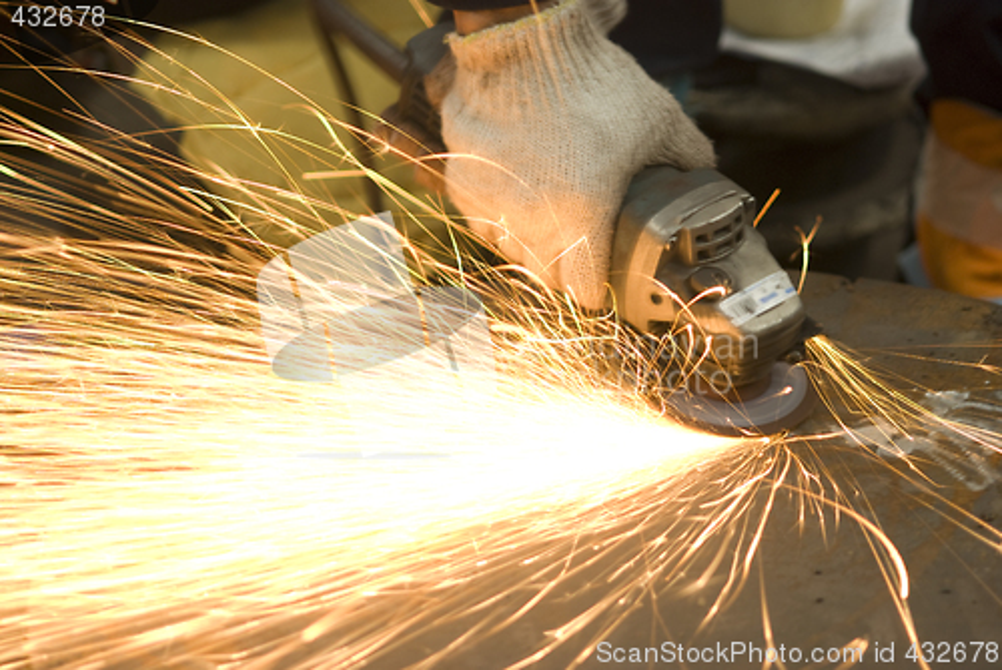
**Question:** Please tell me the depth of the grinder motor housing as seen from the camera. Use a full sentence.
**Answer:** From the viewpoint of this photo, the grinder motor housing is 61.1 centimeters away.

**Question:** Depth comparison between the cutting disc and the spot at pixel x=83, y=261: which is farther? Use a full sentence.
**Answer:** Between the cutting disc and the spot at pixel x=83, y=261, the greater distance from the camera belongs to the spot at pixel x=83, y=261.

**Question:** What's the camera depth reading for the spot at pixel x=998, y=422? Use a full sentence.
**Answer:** Looking through the camera, the spot at pixel x=998, y=422 is about 64.4 centimeters away.

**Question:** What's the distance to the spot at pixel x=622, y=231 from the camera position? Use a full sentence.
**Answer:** The scene depth at the spot at pixel x=622, y=231 is 63.9 centimeters.

